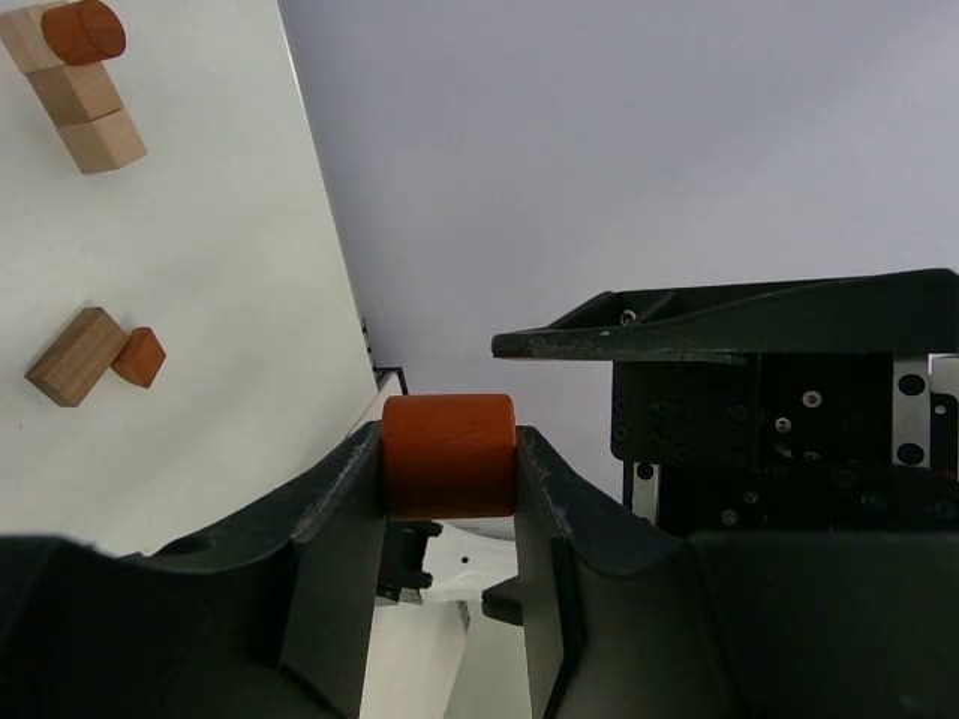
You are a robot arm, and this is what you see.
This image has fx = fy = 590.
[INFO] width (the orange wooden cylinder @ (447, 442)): 28 mm.
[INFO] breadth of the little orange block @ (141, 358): 27 mm.
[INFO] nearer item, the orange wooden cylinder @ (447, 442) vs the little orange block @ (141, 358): The orange wooden cylinder.
